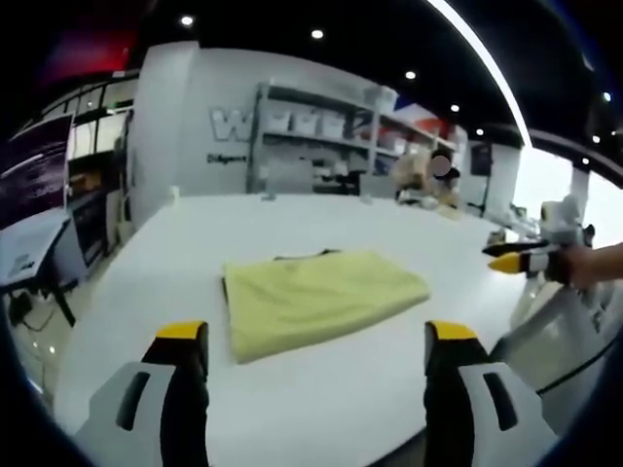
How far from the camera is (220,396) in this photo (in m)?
0.16

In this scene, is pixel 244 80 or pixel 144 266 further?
pixel 244 80

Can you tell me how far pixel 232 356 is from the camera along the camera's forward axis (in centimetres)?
21.6

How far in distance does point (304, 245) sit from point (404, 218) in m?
0.81

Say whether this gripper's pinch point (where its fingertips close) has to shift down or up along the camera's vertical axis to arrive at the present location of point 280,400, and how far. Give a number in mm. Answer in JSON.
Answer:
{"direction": "down", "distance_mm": 128}

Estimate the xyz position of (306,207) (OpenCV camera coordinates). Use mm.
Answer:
(-57, -146, 1109)

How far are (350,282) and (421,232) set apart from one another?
0.69m

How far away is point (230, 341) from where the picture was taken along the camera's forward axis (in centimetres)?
23.8

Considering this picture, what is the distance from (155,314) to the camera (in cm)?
24.1

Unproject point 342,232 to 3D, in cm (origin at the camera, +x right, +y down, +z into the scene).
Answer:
(9.4, -1.1, 76.6)

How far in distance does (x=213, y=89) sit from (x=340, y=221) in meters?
2.51

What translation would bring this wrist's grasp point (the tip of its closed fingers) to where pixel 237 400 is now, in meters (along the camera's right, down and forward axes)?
(-0.083, 0.127, 0.033)

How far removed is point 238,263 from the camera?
0.45 meters

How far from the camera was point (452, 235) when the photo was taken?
3.007ft

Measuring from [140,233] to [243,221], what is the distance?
40.2cm

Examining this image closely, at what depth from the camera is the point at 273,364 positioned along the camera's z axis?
0.711 ft

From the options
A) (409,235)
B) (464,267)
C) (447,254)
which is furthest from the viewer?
(409,235)

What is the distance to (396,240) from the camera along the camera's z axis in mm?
745

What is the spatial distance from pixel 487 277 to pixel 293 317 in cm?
61.8

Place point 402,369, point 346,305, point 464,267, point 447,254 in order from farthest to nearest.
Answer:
point 447,254 → point 464,267 → point 346,305 → point 402,369

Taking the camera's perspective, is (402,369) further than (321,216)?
No

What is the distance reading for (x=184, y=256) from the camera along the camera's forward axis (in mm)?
437

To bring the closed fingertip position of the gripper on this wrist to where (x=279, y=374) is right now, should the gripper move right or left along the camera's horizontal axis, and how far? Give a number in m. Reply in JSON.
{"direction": "left", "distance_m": 0.041}

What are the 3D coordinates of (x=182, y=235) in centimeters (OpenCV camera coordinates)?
(-41.7, 0.3, 54.9)

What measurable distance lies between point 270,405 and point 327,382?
73mm

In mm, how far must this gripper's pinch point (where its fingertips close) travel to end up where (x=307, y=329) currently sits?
164
